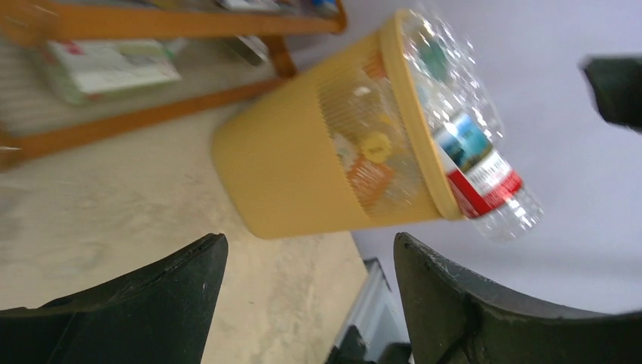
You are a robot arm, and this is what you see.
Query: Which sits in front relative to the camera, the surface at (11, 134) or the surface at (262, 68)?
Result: The surface at (11, 134).
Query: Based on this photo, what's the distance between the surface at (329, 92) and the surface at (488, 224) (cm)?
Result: About 20.9 cm.
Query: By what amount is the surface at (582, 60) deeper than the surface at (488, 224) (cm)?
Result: About 21.2 cm.
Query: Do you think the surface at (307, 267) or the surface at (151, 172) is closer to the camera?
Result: The surface at (151, 172).
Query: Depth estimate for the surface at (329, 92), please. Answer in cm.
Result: About 34.8 cm.
